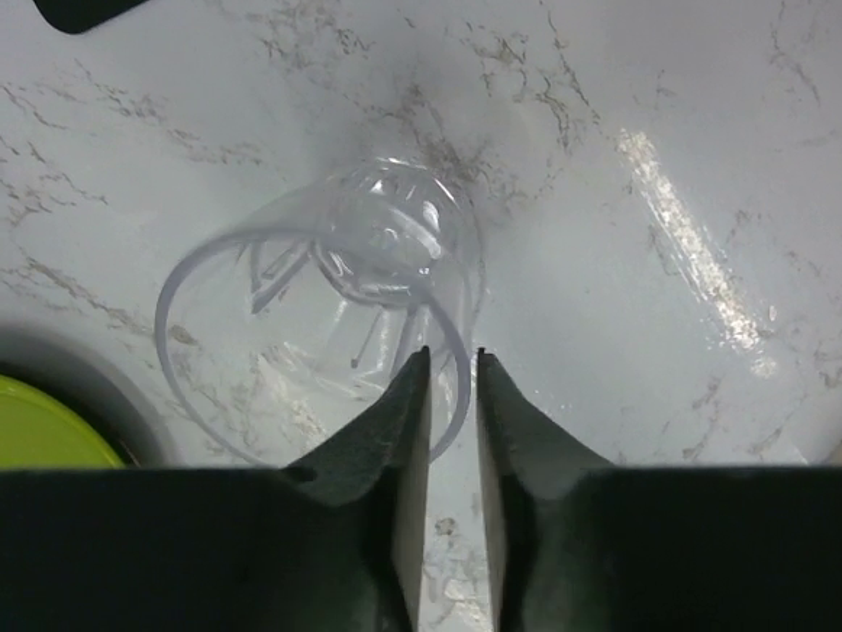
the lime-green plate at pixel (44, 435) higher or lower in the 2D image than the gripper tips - Lower.
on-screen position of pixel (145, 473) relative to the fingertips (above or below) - Below.
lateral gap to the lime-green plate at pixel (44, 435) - 20.8 centimeters to the left.
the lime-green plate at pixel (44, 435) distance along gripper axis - 4.6 centimeters.
